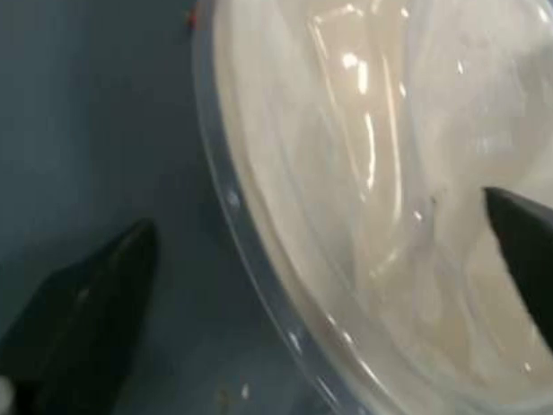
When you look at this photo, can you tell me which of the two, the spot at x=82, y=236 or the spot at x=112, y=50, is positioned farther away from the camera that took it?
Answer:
The spot at x=112, y=50.
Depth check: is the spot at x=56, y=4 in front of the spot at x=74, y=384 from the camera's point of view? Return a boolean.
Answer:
False
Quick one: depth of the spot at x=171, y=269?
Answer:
13.3 centimeters.
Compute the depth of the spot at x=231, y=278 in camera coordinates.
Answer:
14.4 centimeters.
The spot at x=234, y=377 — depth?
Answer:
13.5 centimeters.
